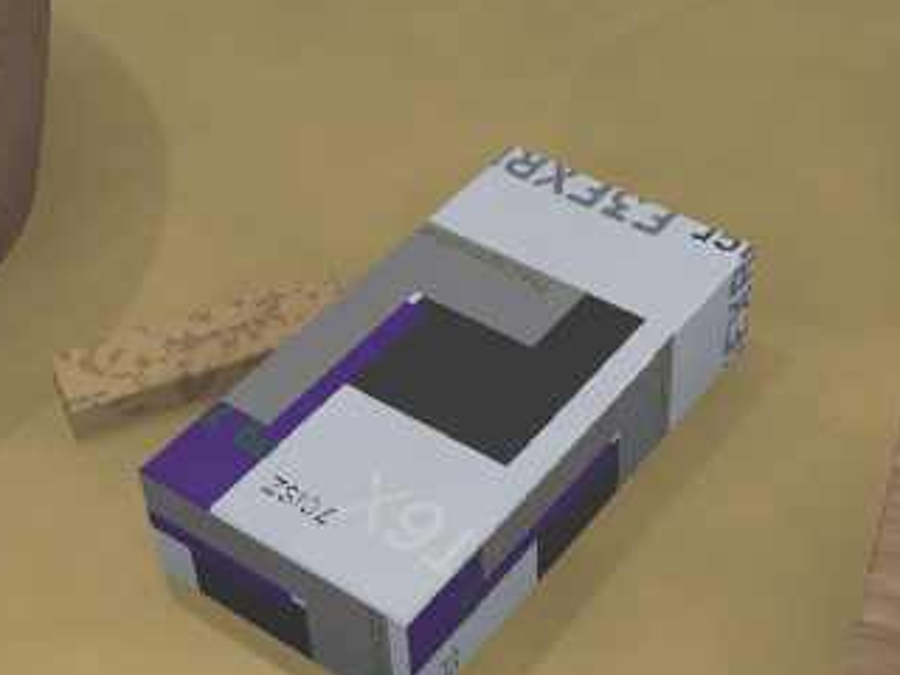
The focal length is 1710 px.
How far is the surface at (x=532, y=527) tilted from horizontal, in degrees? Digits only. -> 90
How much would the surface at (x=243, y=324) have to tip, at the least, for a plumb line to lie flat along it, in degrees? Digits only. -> 90
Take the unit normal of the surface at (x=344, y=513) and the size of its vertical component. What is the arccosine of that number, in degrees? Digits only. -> 0
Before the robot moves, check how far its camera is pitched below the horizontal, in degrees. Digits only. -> 43
